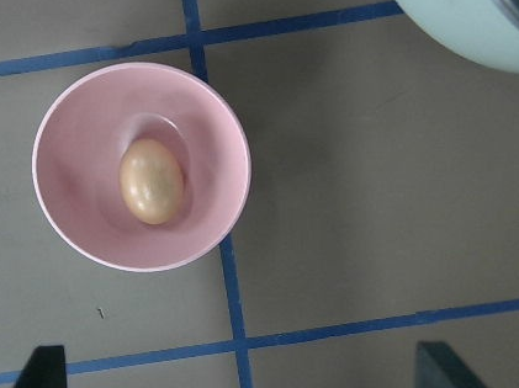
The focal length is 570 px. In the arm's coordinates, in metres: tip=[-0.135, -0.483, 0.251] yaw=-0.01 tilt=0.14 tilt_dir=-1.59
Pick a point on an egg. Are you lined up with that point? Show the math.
Egg: pixel (151, 181)
Spot straight below the gripper: (210, 155)
Gap right in the picture ~ -0.040 m
Gap up in the picture ~ -0.013 m
Picture right, in the arm's axes = (cos(yaw), sin(yaw)) = (cos(-0.01), sin(-0.01)) = (1.000, -0.010)
Picture up, in the arm's axes = (-sin(yaw), cos(yaw)) = (0.010, 1.000)
Move = gap right * picture right + gap up * picture up = -0.040 * (1.000, -0.010) + (-0.013) * (0.010, 1.000) = (-0.040, -0.013) m
Goal = tip + move = (-0.135, -0.483) + (-0.040, -0.013) = (-0.175, -0.496) m
Distance to move = sqrt((-0.040)**2 + (-0.013)**2) = 0.042 m
Lined up (within 0.02 m)? 0.042 >= 0.02, so no
